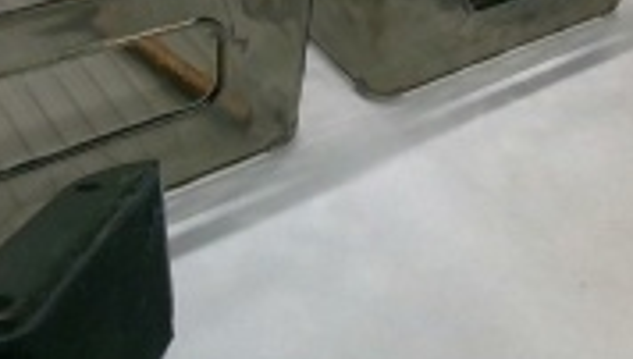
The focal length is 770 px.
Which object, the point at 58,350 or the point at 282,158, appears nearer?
the point at 58,350

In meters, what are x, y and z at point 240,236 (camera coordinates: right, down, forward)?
(-0.022, 0.017, 0.234)

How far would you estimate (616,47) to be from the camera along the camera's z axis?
0.328 meters

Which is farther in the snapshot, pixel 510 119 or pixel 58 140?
pixel 510 119

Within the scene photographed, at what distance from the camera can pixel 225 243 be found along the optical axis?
9.14 inches

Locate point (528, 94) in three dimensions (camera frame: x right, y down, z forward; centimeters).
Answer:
(8.4, -3.4, 29.7)

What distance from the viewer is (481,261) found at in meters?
0.235

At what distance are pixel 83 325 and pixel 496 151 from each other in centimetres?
21.7

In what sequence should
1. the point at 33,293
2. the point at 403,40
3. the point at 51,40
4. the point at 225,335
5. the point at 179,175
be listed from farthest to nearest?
the point at 403,40 > the point at 179,175 > the point at 225,335 > the point at 51,40 > the point at 33,293

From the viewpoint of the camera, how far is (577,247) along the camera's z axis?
0.797 feet

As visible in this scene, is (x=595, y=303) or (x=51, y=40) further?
(x=595, y=303)

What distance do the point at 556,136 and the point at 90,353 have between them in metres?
0.235

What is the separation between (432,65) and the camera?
28.5 centimetres

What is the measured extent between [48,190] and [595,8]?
24.2cm

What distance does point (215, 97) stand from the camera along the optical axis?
226mm

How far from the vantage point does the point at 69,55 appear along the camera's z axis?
18.8 cm

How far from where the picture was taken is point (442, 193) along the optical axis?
10.02 inches

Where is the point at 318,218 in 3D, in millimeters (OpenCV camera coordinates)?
(1, 12, 242)

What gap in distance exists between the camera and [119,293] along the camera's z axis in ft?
0.272

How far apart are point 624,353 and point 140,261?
0.172 m

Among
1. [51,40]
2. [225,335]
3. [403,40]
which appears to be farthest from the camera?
[403,40]

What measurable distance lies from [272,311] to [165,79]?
0.103 meters

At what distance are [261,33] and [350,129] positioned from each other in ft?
0.211
